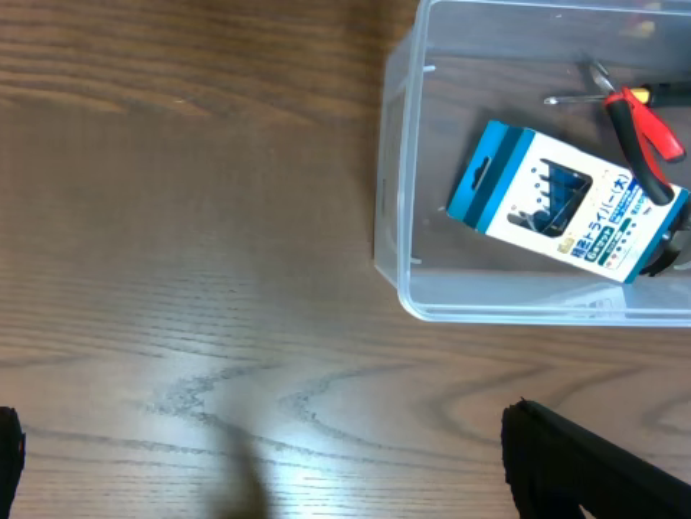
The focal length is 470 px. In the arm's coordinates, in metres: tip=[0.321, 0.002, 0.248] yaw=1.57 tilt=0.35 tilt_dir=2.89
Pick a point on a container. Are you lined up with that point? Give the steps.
Container: at (493, 55)
Going straight down, the gripper lands at: (244, 265)
Error right in the image ~ 0.185 m
Error up in the image ~ 0.158 m
Image right, in the arm's axes = (cos(yaw), sin(yaw)) = (cos(1.57), sin(1.57)) = (0.001, 1.000)
Image up, in the arm's axes = (-sin(yaw), cos(yaw)) = (-1.000, 0.001)
Move = error right * image right + error up * image up = 0.185 * (0.001, 1.000) + 0.158 * (-1.000, 0.001) = (-0.158, 0.185) m
Target = tip + move = (0.321, 0.002) + (-0.158, 0.185) = (0.163, 0.187) m
Length of the move = sqrt((-0.158)**2 + 0.185**2) = 0.243 m
Lined up (within 0.02 m)? 0.243 >= 0.02, so no
